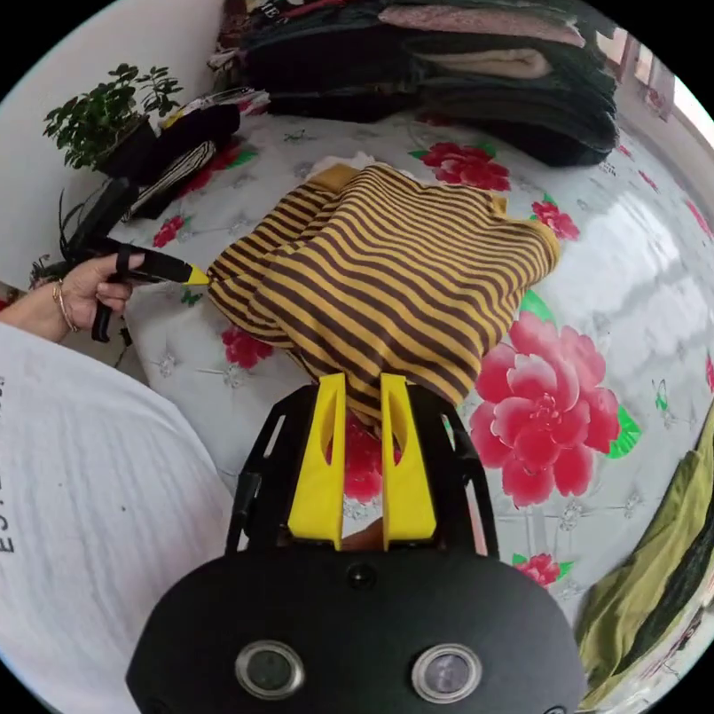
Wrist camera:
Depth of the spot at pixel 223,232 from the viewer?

371 mm

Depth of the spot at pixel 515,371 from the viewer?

248 mm

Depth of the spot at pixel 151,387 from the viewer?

299 mm

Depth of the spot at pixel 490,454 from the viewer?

227 mm

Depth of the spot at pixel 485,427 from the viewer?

236 mm

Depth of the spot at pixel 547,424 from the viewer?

227 mm

